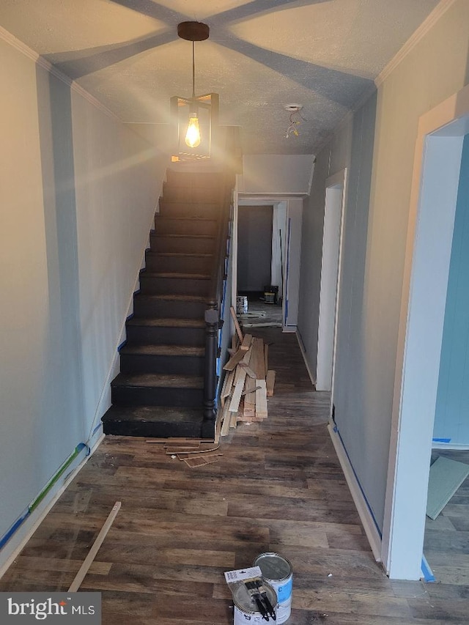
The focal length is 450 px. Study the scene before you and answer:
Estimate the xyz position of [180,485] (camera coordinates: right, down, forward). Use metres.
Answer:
(-0.35, 1.11, 2.88)

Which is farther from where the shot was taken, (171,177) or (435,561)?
(171,177)

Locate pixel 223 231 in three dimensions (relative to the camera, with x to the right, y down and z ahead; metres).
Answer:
(-0.10, -0.73, 4.05)

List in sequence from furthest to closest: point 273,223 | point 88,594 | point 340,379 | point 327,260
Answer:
point 273,223 → point 327,260 → point 340,379 → point 88,594

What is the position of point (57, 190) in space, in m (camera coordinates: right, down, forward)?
(-1.04, -0.72, 2.63)

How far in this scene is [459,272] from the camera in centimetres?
321

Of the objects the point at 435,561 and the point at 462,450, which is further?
the point at 462,450

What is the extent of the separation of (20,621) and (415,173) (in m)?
2.48

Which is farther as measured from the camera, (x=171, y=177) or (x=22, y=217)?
(x=171, y=177)

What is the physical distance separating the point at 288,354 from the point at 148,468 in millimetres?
3091

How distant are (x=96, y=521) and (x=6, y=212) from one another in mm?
1722

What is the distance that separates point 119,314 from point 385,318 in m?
2.43

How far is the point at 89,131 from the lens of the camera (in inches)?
121

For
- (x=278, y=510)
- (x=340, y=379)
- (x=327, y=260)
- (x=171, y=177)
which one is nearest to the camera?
(x=278, y=510)

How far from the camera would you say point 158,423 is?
3463 mm

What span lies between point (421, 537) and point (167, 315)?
9.38ft

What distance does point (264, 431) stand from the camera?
3672 mm

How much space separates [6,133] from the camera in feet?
6.92

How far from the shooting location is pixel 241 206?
10945 millimetres

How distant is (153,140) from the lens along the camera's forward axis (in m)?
4.51

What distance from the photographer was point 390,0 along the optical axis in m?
1.61

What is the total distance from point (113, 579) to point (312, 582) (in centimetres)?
94

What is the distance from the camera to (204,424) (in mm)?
3438
